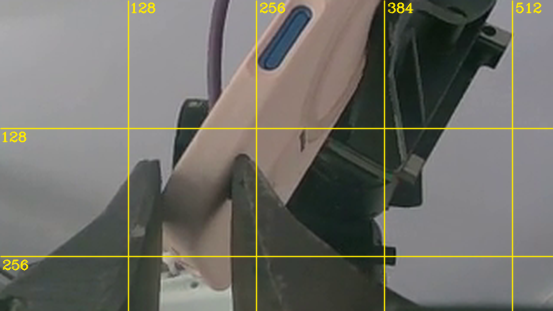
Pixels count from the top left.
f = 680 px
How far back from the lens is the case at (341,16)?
15.8 centimeters.
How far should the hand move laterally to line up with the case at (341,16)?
Right by 3.4 centimeters.
